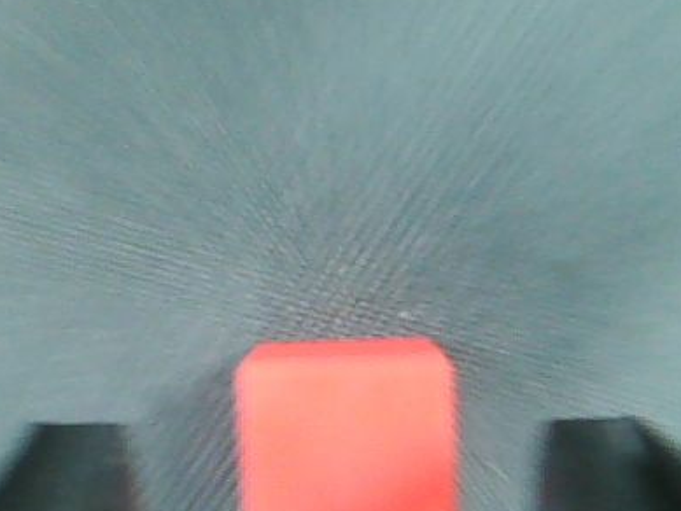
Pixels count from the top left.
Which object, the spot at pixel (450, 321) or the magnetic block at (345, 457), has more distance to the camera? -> the spot at pixel (450, 321)
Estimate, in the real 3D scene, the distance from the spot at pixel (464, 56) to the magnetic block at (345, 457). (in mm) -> approx. 79 mm
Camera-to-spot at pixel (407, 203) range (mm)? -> approx. 165 mm
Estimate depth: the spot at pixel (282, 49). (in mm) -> approx. 165 mm
